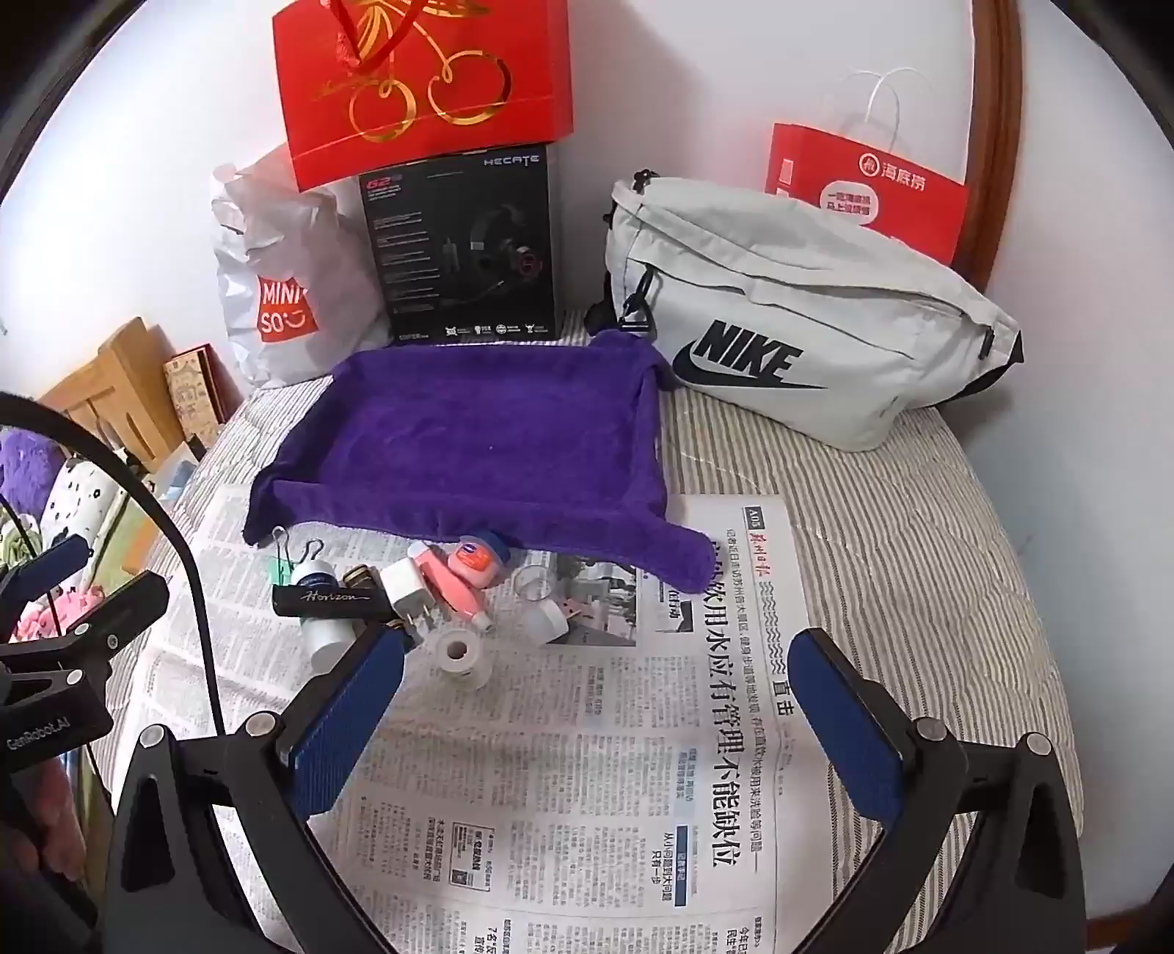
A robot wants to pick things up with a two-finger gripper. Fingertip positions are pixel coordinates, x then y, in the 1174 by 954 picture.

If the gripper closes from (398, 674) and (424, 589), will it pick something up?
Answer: No

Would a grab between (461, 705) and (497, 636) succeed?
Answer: Yes

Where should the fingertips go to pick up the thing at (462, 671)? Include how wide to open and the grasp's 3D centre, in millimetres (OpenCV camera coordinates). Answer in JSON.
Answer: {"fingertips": [[434, 688], [500, 641]], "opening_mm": 50, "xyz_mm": [-77, 99, 248]}

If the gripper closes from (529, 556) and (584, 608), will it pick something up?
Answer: No

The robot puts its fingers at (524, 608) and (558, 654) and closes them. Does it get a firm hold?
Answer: Yes

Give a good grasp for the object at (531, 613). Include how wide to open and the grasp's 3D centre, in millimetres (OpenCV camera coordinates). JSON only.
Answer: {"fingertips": [[522, 595], [572, 660]], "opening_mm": 55, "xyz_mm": [-30, 78, 268]}

